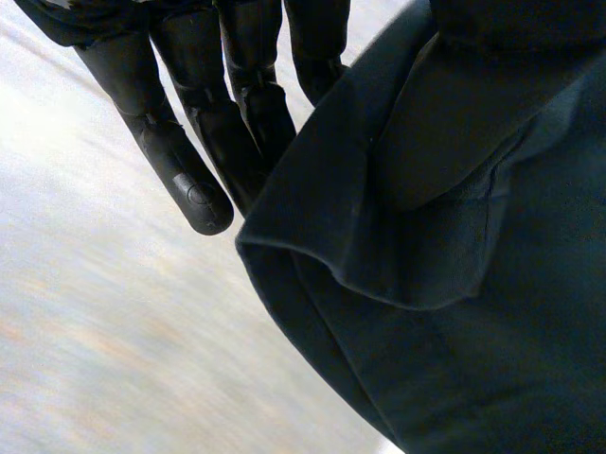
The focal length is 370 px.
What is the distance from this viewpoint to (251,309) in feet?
1.875

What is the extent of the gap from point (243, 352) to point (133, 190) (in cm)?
29.7

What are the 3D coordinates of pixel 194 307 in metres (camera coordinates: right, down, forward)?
(-0.164, 0.117, 0.556)

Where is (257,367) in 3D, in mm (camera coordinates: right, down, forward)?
(-71, 208, 561)

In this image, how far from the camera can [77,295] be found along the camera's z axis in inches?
20.78

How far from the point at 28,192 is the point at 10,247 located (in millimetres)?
81

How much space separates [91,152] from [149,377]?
13.57 inches

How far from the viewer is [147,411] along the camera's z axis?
20.74 inches

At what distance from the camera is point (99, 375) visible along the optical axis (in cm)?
52.1

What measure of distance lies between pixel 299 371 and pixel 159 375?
0.206 m

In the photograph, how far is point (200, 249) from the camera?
1.868 ft

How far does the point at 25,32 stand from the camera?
1.810ft

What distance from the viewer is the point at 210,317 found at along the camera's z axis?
1.832 feet

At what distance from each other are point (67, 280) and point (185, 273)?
16.2cm

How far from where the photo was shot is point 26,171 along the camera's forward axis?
53.3 centimetres

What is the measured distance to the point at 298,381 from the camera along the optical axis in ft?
1.870

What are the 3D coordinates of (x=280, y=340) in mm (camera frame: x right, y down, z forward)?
(-36, 172, 574)

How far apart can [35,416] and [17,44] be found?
0.534 metres
